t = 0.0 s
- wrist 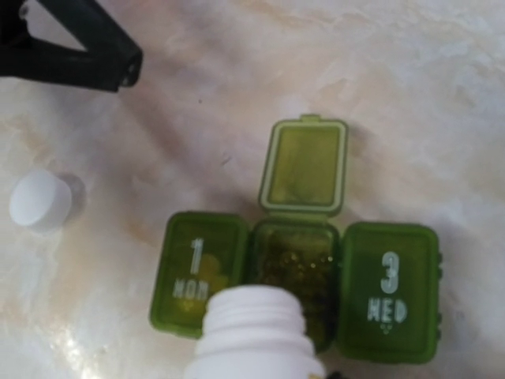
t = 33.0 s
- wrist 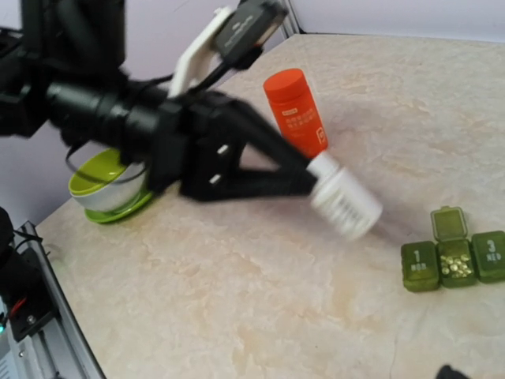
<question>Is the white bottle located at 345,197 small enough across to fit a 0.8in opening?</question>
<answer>nope</answer>
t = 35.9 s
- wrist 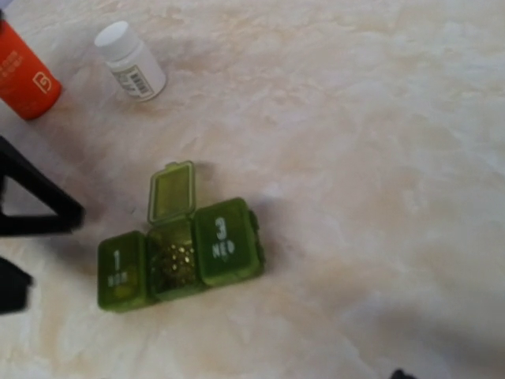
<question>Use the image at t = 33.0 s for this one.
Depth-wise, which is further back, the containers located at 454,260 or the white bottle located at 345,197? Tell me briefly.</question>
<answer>I think the containers.</answer>
